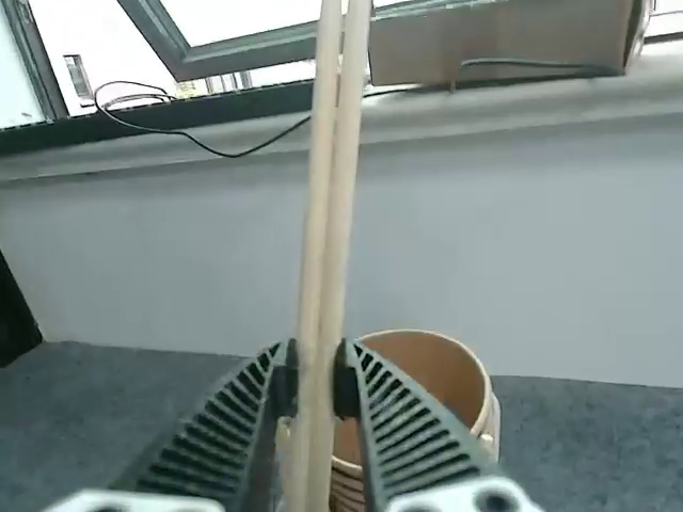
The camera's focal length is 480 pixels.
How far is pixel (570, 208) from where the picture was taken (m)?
0.376 m.
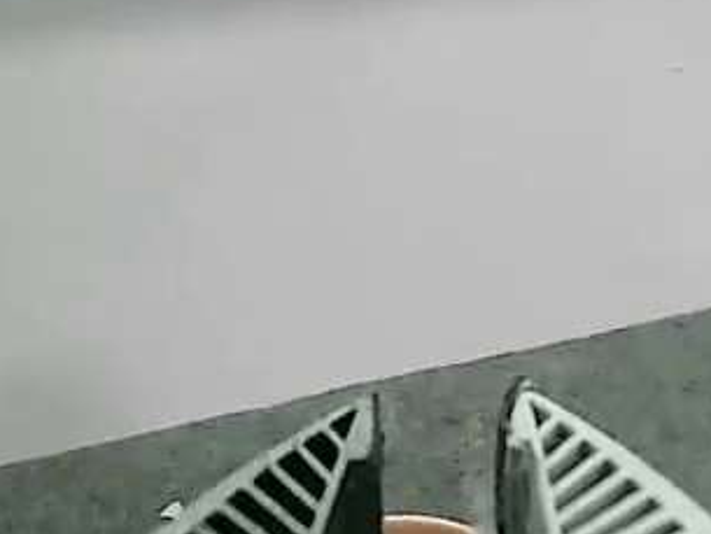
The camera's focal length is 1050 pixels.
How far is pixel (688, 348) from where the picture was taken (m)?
0.533 m.
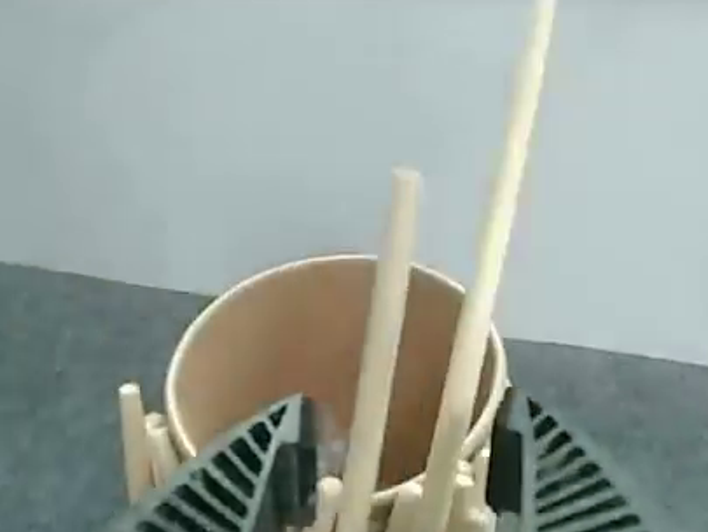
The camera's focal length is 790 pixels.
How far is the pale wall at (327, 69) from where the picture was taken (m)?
0.413 m.
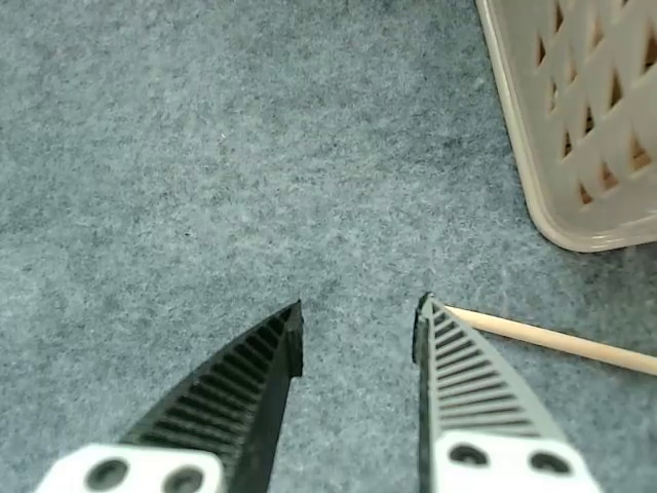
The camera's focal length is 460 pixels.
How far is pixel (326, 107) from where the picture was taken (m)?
0.189 m.
